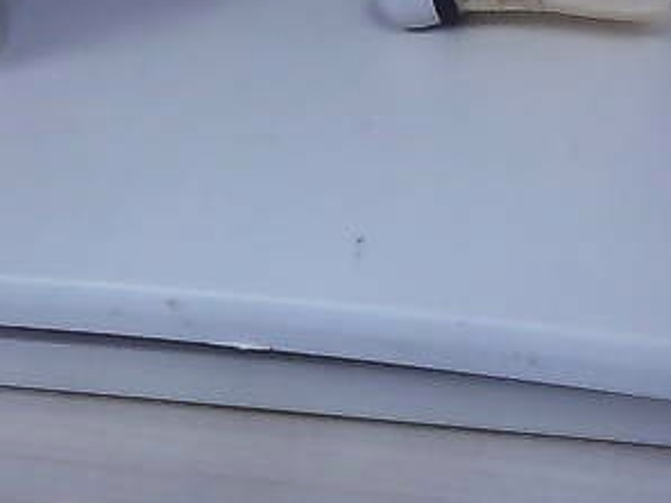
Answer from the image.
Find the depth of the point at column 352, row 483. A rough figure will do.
28 cm
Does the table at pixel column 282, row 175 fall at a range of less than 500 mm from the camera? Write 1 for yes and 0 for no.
1
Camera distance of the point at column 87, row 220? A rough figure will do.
28 cm
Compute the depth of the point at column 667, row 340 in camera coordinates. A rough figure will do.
23 cm
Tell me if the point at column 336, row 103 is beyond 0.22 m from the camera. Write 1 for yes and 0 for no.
1
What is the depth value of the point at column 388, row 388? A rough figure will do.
25 cm
